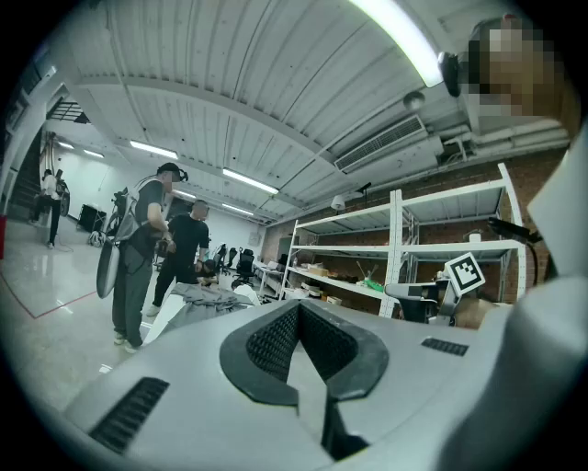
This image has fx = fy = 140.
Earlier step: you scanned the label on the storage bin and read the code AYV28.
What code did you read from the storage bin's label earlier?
The code was AYV28.

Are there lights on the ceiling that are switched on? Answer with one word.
Yes

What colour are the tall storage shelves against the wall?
The tall storage shelves are white.

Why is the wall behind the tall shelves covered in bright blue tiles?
It isn't; it's a brown brick wall.

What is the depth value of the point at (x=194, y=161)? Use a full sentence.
The photo places the point at (x=194, y=161) at a depth of 2.71 metres.

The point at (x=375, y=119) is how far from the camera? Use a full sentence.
The range from the camera to the point at (x=375, y=119) is 1.26 metres.

